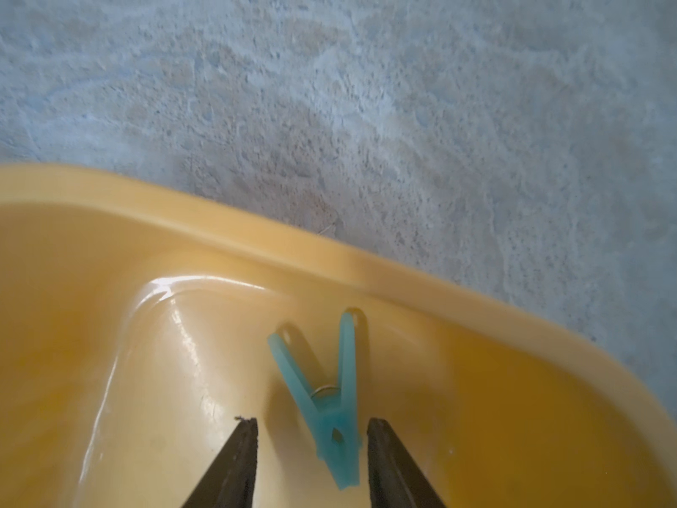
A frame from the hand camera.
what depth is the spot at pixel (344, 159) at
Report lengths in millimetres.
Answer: approx. 113 mm
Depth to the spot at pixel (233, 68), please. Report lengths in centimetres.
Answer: approx. 10.9 cm
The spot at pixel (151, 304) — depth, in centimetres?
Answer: approx. 9.7 cm
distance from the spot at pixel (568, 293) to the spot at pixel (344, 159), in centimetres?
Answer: approx. 10.1 cm
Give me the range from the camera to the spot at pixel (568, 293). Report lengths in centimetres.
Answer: approx. 12.1 cm
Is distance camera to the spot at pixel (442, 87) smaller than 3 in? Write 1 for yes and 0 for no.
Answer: 0
